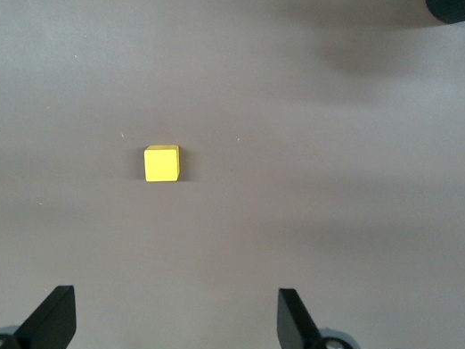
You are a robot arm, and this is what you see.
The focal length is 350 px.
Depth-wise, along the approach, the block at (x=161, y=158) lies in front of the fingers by 37.1 centimetres.
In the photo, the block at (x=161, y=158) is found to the left of the gripper.
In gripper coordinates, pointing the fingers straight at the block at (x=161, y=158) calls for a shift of 4.8 centimetres to the left and 3.6 centimetres up.
